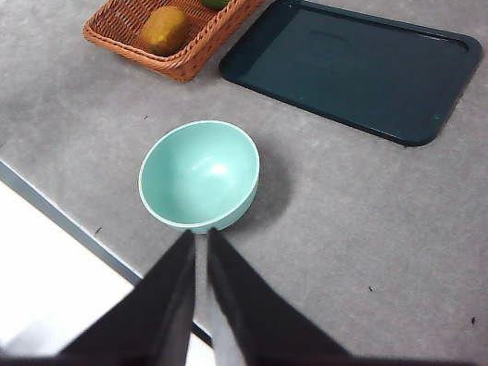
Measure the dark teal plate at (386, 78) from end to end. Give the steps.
Actual size ≈ 26.7 cm
Edges: (252, 25), (457, 98)
Apparent size = √((457 − 252)² + (98 − 25)²) = 218 px
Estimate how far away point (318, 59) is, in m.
0.509
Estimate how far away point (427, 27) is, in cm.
48.8
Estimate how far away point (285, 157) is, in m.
0.443
